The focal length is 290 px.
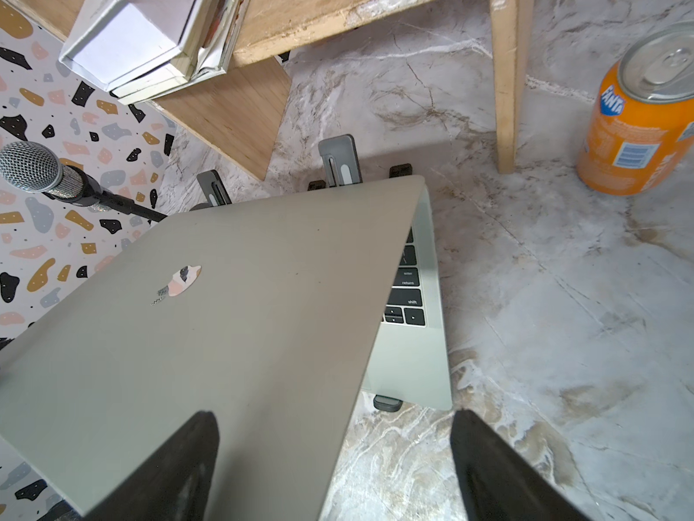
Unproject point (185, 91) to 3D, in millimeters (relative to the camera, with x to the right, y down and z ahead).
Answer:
(-212, -207, 375)

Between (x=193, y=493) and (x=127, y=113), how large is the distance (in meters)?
0.873

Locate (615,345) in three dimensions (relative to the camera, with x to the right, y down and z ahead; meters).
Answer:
(0.227, 0.067, 0.256)

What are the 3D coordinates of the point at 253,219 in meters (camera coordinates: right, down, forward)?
(-0.080, -0.033, 0.246)

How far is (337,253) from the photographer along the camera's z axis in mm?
168

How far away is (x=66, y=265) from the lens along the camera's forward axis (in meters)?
0.590

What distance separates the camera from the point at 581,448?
0.249 m

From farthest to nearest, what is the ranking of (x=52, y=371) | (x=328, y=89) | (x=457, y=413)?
(x=328, y=89), (x=52, y=371), (x=457, y=413)

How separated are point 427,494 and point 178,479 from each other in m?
0.296

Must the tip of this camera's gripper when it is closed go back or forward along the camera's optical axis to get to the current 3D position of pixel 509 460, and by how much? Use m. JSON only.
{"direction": "back", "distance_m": 0.023}

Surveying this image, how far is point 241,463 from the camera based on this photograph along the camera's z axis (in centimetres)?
9.7

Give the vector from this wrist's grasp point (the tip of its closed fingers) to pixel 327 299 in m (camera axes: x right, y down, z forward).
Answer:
(-0.007, -0.032, 0.047)

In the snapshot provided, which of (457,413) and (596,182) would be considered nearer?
(457,413)

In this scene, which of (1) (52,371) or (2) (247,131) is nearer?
(1) (52,371)

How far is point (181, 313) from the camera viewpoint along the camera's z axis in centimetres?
17.4

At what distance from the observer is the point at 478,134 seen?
355mm

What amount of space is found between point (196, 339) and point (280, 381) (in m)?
0.065

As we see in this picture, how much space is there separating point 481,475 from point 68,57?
422 millimetres

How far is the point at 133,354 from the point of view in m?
0.160

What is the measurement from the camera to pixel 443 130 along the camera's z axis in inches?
14.86

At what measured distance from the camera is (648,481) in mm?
228

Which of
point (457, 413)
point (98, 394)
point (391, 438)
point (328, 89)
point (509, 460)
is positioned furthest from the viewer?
point (328, 89)

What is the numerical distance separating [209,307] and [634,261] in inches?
13.62

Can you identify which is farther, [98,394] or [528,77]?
[528,77]

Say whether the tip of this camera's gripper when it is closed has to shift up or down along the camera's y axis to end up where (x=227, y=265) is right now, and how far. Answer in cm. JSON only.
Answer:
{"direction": "up", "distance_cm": 4.7}

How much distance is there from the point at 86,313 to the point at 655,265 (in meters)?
0.466

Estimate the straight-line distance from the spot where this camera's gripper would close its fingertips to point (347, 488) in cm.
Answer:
29.2
